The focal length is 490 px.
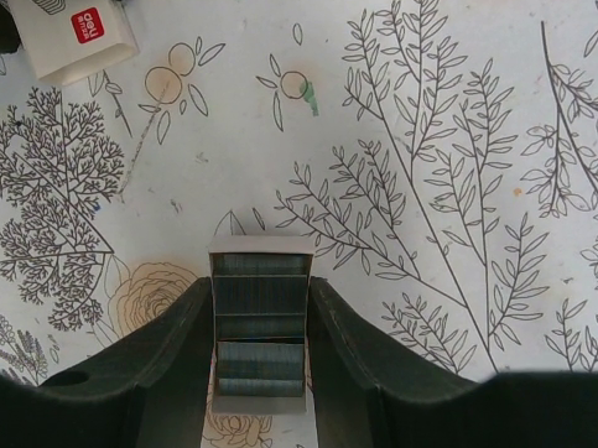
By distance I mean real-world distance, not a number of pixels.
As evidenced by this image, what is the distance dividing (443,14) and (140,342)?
11.7 centimetres

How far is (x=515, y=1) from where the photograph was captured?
13.5cm

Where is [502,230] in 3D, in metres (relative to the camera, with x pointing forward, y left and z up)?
(0.146, -0.059, -0.002)

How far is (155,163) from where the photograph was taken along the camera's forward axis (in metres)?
0.16

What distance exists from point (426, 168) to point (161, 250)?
0.09m

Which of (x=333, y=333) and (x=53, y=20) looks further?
(x=53, y=20)

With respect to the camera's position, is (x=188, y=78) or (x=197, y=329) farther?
(x=188, y=78)

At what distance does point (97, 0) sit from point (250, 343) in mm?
108

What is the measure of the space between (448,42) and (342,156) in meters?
0.04

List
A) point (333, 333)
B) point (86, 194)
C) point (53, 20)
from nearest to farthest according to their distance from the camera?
1. point (333, 333)
2. point (53, 20)
3. point (86, 194)

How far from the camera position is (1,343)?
0.586 ft

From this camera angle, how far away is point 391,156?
14.6 centimetres

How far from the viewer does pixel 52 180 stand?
0.16 meters

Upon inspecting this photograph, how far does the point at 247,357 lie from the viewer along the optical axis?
0.14m

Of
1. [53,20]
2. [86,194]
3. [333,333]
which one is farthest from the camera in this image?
[86,194]

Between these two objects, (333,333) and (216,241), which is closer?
(333,333)

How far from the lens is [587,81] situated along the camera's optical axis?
0.14 metres

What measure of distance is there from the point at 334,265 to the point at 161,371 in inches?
3.39

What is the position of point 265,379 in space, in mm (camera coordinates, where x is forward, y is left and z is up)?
(143, 10, -46)

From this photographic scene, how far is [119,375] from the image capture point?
0.07m

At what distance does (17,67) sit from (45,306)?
0.279 ft

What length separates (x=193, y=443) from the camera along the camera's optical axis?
101 millimetres

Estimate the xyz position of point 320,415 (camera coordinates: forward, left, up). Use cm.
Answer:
(11.1, -0.5, -4.4)
